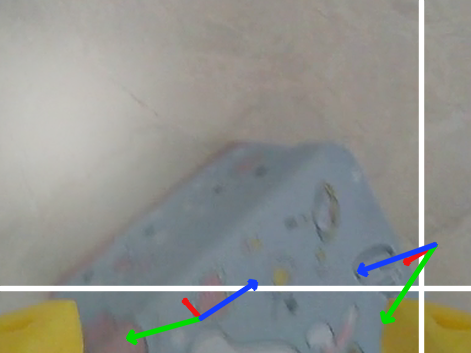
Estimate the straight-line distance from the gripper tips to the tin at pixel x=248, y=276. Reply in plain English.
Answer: It's 78 millimeters.
